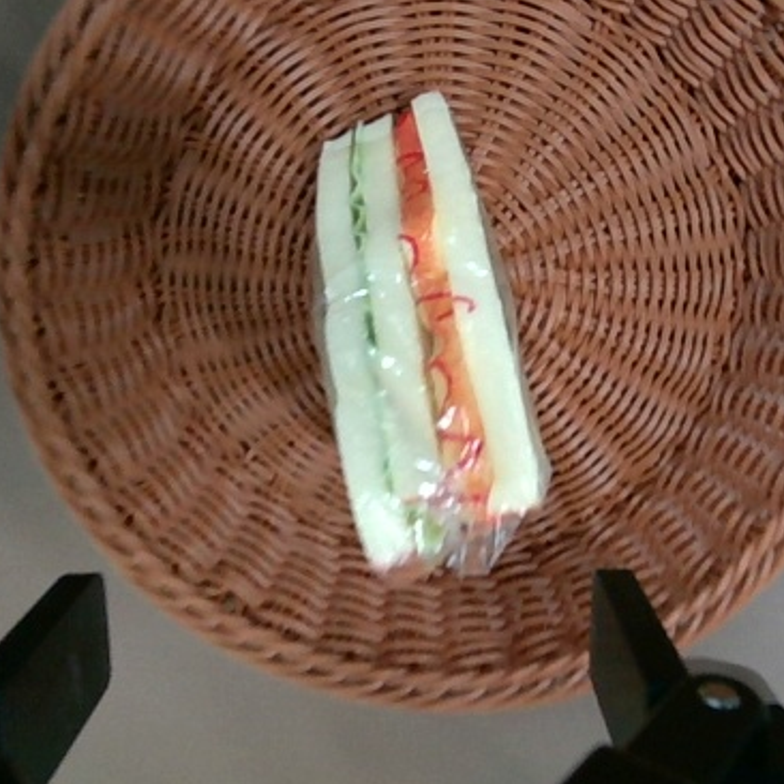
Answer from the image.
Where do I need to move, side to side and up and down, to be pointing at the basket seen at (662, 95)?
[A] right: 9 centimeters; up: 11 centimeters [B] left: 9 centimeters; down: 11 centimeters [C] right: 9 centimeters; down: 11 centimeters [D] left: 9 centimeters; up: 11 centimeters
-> A
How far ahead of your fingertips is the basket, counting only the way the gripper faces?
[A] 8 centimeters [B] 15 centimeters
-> B
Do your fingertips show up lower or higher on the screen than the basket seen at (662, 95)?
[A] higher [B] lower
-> B
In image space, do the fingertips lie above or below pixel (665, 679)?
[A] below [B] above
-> B
